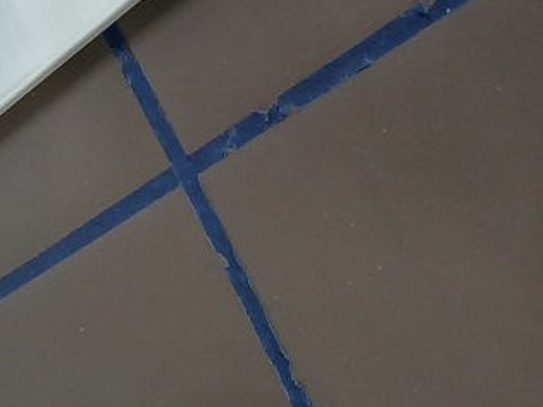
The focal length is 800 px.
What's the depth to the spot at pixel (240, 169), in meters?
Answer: 0.349
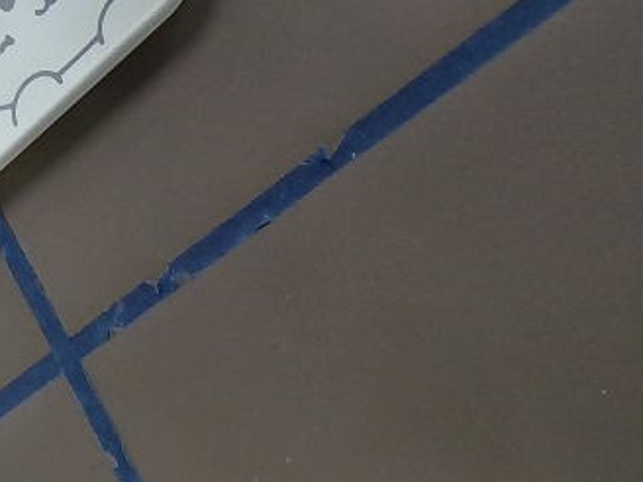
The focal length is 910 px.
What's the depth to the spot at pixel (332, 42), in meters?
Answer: 0.304
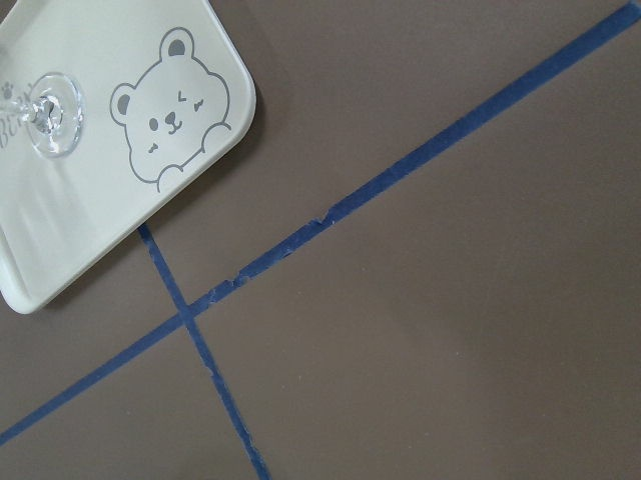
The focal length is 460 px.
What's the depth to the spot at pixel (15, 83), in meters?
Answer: 0.405
